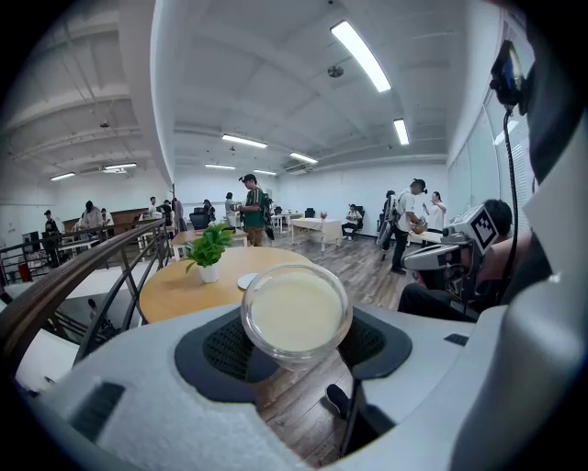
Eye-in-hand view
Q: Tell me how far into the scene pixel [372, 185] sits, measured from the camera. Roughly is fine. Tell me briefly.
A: Approximately 4.5 meters.
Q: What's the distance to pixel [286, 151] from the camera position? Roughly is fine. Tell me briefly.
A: About 5.1 meters.
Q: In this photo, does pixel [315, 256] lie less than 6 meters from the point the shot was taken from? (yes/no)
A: Yes
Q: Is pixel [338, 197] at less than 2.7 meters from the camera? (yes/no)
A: No
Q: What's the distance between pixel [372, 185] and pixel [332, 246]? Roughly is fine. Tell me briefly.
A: Around 2.8 meters.
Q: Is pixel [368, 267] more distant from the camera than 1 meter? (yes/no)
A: Yes
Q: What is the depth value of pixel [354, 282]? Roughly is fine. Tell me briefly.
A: About 2.0 meters.
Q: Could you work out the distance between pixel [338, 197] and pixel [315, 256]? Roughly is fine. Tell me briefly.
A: Somewhere around 3.4 meters.
